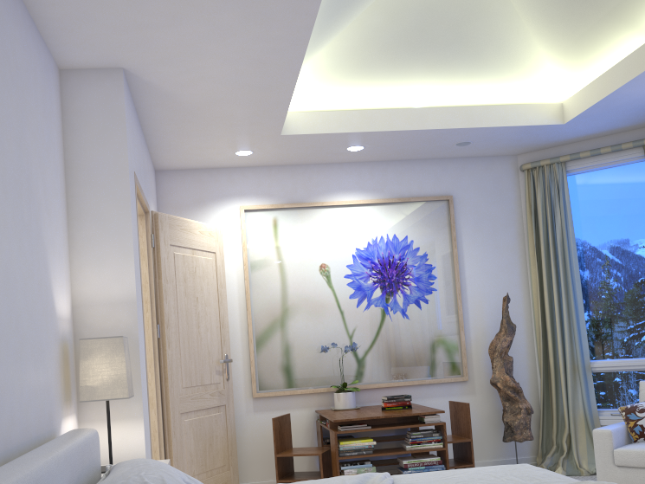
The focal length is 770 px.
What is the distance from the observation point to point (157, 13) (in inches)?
128

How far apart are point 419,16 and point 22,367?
3.40 meters

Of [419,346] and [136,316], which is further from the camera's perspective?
[419,346]

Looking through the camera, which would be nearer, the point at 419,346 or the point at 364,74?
the point at 364,74

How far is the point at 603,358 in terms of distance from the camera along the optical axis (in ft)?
19.2

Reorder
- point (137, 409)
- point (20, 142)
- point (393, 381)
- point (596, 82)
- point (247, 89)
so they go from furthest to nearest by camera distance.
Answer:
point (393, 381)
point (596, 82)
point (247, 89)
point (137, 409)
point (20, 142)

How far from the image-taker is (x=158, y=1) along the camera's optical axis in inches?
124

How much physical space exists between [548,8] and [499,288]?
2201mm

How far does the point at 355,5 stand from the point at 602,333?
3.11 meters

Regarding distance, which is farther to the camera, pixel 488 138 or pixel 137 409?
pixel 488 138

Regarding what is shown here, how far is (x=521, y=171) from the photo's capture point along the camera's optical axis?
20.4 ft

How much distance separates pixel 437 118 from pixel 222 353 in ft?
7.35

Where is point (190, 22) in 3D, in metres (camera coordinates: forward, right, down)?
(3.36, -0.57, -0.94)

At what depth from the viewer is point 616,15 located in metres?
4.58

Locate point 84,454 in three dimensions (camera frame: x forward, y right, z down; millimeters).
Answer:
(2652, -845, 752)

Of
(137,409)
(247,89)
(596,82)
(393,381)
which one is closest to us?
(137,409)

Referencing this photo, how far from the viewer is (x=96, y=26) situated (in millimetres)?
3326

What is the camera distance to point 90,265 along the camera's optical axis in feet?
11.9

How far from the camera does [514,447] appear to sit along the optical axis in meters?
5.94

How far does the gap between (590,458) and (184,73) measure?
4.04 meters

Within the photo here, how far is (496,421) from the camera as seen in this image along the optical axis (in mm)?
5945

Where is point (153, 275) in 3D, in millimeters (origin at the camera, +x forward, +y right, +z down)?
(4873, -1080, 216)

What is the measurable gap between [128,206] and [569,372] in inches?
146
